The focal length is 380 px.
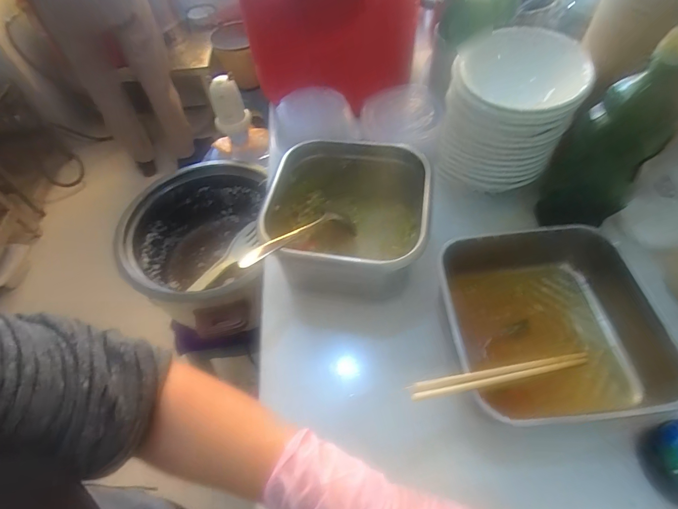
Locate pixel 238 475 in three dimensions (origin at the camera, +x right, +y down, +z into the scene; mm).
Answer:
(-77, 170, 291)

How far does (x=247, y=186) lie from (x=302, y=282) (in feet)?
1.583

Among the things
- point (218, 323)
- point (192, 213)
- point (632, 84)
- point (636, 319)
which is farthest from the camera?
point (192, 213)

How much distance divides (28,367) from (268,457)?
0.170 m

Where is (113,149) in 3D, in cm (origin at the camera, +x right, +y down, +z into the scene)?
(-102.1, -47.6, 171.5)

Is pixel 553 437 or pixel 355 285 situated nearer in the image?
pixel 553 437

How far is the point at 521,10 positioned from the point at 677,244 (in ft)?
1.177

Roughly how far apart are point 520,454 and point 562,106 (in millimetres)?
361

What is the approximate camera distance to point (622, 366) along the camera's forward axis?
408 millimetres

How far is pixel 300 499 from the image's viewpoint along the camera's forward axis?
0.261 m

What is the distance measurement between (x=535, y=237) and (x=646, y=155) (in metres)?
0.138

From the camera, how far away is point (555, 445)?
35.9 centimetres

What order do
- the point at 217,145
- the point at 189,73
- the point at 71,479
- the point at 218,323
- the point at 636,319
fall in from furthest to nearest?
the point at 189,73 > the point at 217,145 > the point at 218,323 > the point at 636,319 > the point at 71,479

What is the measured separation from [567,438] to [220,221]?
0.811 metres

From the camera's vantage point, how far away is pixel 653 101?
364mm

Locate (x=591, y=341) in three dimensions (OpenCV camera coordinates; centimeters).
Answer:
(27.8, 9.6, 41.8)

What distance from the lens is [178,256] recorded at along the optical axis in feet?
2.936

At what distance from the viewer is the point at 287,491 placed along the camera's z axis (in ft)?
0.866

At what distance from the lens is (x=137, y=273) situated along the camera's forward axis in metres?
0.685

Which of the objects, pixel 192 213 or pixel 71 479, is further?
pixel 192 213

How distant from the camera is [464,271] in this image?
45.2 centimetres

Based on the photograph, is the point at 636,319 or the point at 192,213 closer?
the point at 636,319

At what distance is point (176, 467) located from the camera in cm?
29.3
